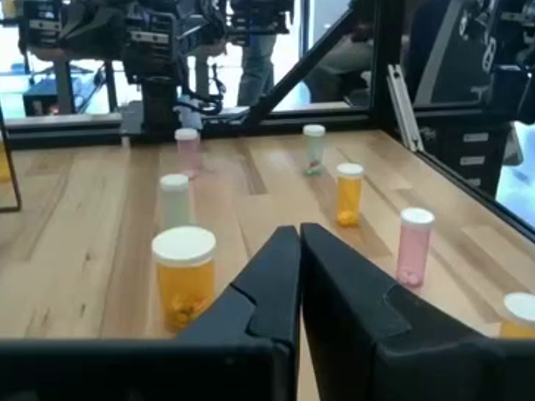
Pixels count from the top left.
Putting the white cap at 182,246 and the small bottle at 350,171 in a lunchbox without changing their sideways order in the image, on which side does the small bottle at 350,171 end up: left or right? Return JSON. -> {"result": "right"}
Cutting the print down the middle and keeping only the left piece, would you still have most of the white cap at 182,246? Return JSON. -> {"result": "yes"}
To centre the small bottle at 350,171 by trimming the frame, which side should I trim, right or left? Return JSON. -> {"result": "left"}
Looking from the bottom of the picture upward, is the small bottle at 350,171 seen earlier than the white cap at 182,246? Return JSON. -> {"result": "no"}
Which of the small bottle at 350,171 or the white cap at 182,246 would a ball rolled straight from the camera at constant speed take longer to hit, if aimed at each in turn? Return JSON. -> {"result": "the small bottle"}
